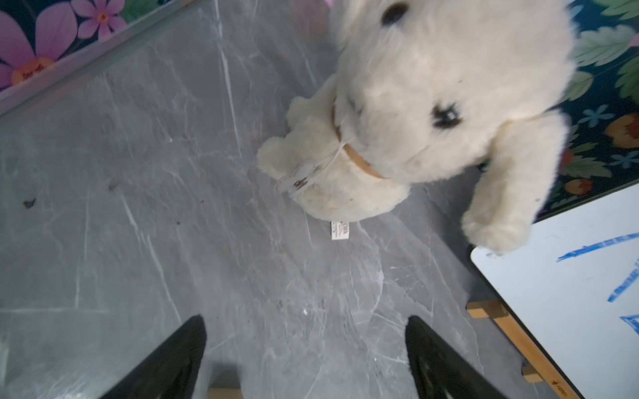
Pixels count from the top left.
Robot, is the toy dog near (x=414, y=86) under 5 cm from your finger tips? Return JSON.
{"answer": false}
